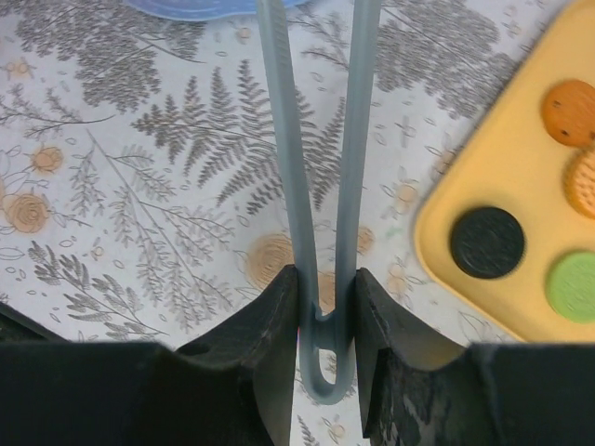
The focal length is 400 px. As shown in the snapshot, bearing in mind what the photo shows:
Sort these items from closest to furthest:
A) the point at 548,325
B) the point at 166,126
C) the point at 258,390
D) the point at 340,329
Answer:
the point at 258,390 < the point at 340,329 < the point at 548,325 < the point at 166,126

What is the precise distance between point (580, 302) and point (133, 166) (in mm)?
305

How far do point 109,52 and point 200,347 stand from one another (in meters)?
0.278

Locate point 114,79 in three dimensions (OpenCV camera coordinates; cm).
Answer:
(-12.6, -9.9, 28.8)

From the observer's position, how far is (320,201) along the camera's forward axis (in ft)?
0.876

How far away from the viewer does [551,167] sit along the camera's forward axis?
0.249m

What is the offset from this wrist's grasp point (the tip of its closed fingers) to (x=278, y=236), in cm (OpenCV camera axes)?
(-2.3, -1.1, 12.0)

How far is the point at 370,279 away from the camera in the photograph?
127 millimetres

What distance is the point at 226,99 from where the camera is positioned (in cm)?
27.8

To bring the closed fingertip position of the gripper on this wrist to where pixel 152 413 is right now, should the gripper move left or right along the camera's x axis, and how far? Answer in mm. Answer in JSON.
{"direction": "left", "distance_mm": 24}

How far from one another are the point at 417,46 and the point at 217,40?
137 mm

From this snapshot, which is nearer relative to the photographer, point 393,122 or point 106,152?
point 393,122

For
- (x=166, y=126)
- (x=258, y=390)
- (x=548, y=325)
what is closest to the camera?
(x=258, y=390)

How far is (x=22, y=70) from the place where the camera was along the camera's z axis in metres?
0.295

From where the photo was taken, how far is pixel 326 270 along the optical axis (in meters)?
0.265

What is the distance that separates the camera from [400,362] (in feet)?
0.193

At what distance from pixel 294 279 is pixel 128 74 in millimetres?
228

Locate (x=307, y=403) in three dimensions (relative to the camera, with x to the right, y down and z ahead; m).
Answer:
(0.007, 0.118, 0.261)

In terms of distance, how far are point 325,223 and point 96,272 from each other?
15.9 centimetres

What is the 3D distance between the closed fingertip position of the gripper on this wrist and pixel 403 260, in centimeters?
12.5

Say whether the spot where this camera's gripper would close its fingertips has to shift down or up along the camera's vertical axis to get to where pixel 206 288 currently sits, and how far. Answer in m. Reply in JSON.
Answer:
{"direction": "down", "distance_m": 0.024}

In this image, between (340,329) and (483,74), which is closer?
(340,329)

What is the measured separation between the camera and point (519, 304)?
24.7 centimetres

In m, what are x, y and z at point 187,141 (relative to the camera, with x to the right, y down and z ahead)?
(-0.074, -0.055, 0.280)

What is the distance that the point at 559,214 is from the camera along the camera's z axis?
24.7 cm

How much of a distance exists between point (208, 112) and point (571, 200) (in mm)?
245

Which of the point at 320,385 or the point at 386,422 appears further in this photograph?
the point at 320,385
